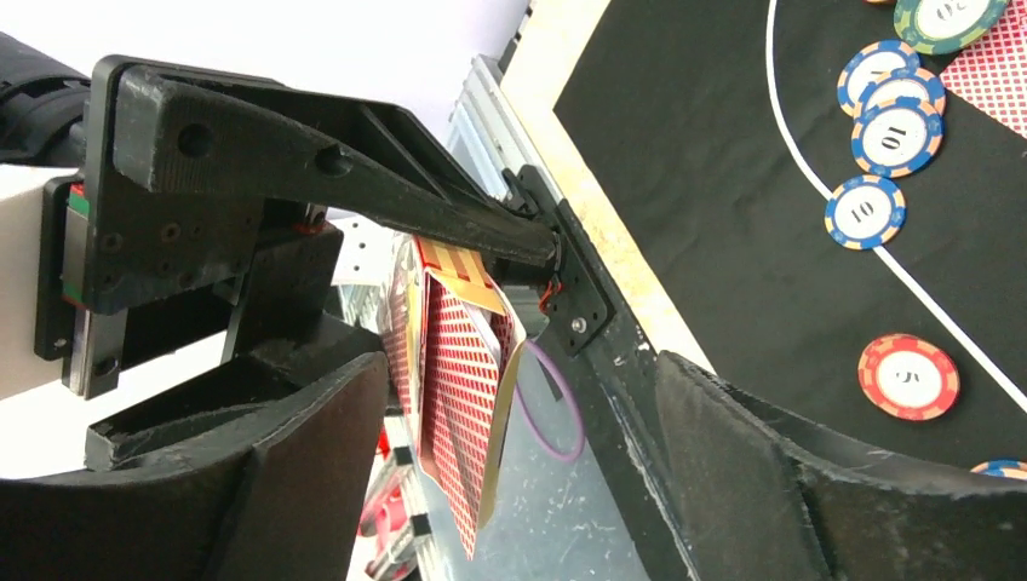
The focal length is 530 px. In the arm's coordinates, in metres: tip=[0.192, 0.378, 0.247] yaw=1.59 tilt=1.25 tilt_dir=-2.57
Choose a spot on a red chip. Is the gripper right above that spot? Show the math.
Red chip: at (907, 369)
Where the gripper would land: (516, 390)
Error right in the picture ~ 0.014 m
Error up in the picture ~ 0.006 m
Picture right, in the arm's axes = (cos(yaw), sin(yaw)) = (cos(1.59), sin(1.59)) = (-0.019, 1.000)
Picture up, in the arm's axes = (-sin(yaw), cos(yaw)) = (-1.000, -0.019)
Move = error right * picture right + error up * picture up = 0.014 * (-0.019, 1.000) + 0.006 * (-1.000, -0.019) = (-0.006, 0.014) m
Goal = tip + move = (0.192, 0.378) + (-0.006, 0.014) = (0.186, 0.392) m
Distance to move = sqrt((-0.006)**2 + 0.014**2) = 0.015 m
Lined up (within 0.02 m)? 0.015 < 0.02, so yes
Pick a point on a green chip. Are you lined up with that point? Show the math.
Green chip: at (939, 24)
Where the gripper would land: (516, 390)
Error right in the picture ~ 0.046 m
Error up in the picture ~ 0.163 m
Picture right, in the arm's axes = (cos(yaw), sin(yaw)) = (cos(1.59), sin(1.59)) = (-0.019, 1.000)
Picture up, in the arm's axes = (-sin(yaw), cos(yaw)) = (-1.000, -0.019)
Move = error right * picture right + error up * picture up = 0.046 * (-0.019, 1.000) + 0.163 * (-1.000, -0.019) = (-0.164, 0.043) m
Goal = tip + move = (0.192, 0.378) + (-0.164, 0.043) = (0.028, 0.421) m
Distance to move = sqrt((-0.164)**2 + 0.043**2) = 0.170 m
Lined up (within 0.02 m)? 0.170 >= 0.02, so no
